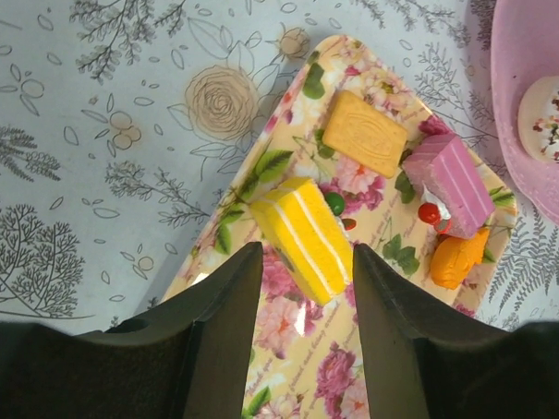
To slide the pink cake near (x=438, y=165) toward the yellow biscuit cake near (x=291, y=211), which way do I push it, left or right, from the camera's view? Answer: Left
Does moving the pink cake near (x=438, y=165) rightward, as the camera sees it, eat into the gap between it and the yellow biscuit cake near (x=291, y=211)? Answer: No
